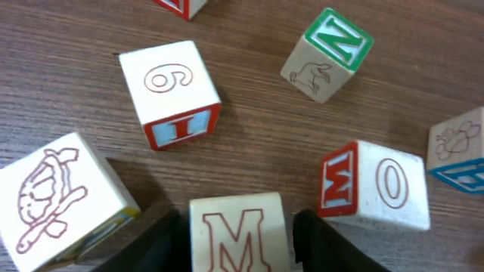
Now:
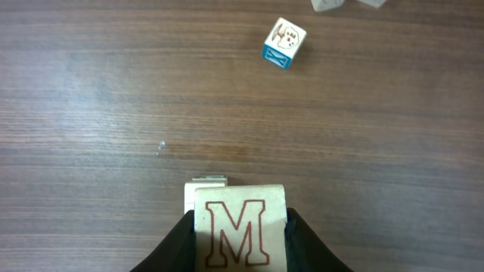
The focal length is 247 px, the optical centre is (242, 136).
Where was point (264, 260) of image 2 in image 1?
moved
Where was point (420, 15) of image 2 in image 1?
out of view
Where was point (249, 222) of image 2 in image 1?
moved
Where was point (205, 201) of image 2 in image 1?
moved
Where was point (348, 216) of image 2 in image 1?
out of view
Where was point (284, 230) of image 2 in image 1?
on the gripper
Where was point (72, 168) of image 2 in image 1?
out of view
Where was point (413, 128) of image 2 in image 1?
out of view
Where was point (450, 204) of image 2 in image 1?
out of view
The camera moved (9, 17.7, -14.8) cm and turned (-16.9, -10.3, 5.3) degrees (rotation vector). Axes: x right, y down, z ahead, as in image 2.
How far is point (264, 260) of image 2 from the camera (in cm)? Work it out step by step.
Same point in image 1: it moved, so can't triangulate
Depth by eye ≈ 8.2 cm
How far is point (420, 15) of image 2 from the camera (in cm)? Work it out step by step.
Same point in image 1: out of view, so can't triangulate
Depth by eye ≈ 26.1 cm
